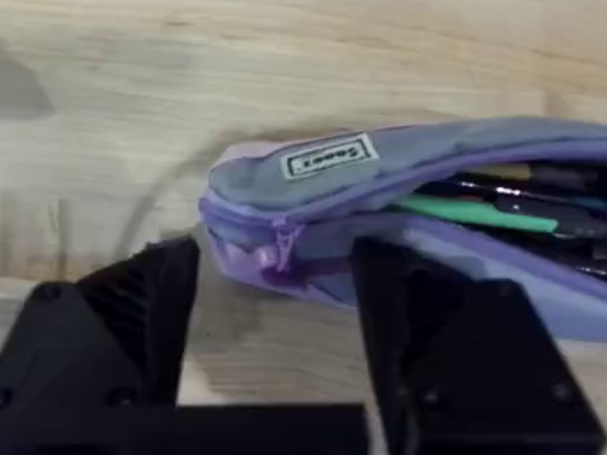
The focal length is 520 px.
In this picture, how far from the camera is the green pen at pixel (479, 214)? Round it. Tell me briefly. 24 centimetres.
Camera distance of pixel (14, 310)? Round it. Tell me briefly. About 27 centimetres.
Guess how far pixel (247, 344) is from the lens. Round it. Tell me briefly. 28 centimetres from the camera.
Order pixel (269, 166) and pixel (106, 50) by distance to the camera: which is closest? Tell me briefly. Pixel (269, 166), it seems.
